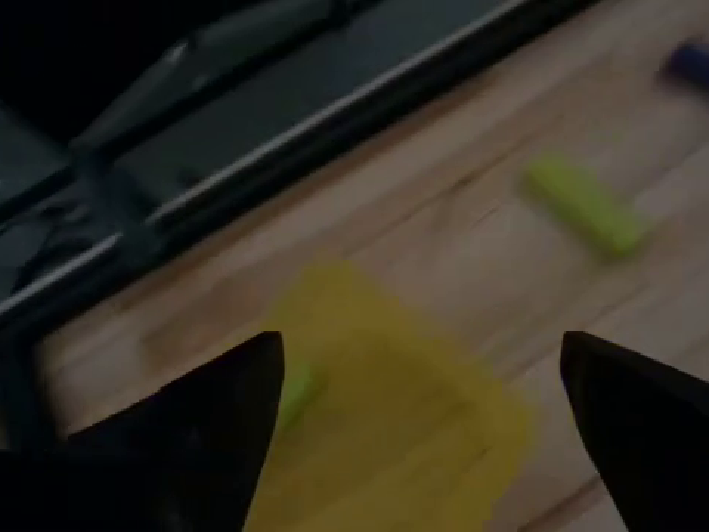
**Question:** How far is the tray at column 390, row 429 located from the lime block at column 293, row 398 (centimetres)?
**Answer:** They're about 5 cm apart.

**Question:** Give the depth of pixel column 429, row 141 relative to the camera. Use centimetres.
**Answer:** I'd estimate 32 cm.

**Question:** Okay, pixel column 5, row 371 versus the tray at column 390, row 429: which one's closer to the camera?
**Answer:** Going with the tray at column 390, row 429.

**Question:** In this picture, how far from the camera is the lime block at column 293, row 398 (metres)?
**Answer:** It's 0.25 m away.

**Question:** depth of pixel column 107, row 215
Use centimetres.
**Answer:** The camera is 30 cm from pixel column 107, row 215.

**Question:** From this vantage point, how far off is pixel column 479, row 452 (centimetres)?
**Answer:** 24 cm.

